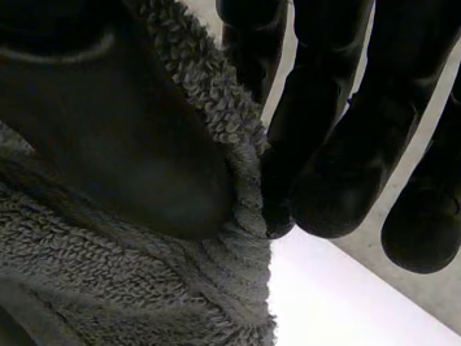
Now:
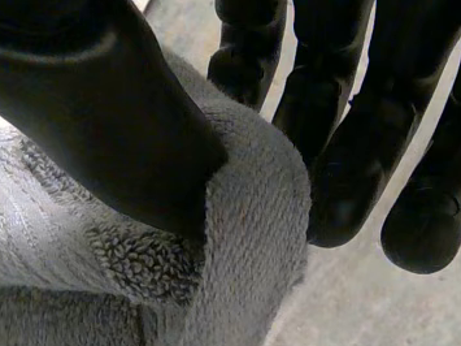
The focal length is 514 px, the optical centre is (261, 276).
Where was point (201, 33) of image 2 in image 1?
out of view
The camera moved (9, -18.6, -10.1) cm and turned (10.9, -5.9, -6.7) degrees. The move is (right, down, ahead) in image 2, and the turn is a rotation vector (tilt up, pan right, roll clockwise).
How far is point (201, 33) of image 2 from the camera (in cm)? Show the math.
In image 1: out of view, so can't triangulate
Depth by eye ≈ 87.4 cm
